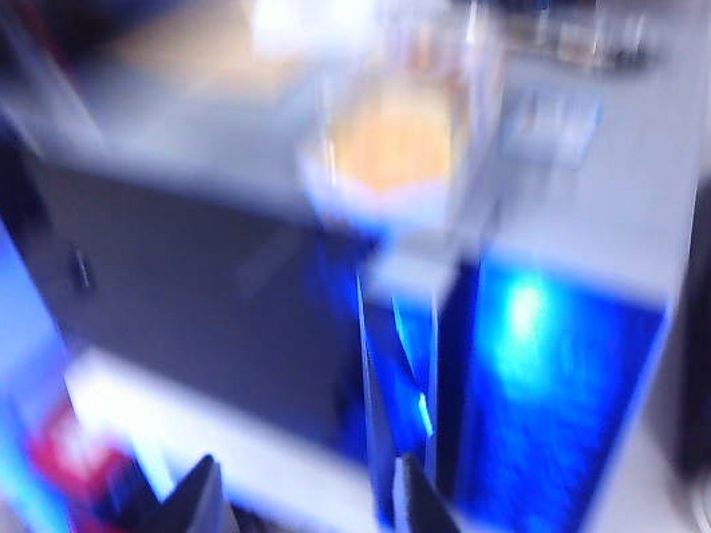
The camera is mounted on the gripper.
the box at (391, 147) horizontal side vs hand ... Right.
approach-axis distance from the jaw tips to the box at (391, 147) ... 0.179 meters.
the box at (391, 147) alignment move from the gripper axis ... Right by 0.017 meters, then down by 0.029 meters.
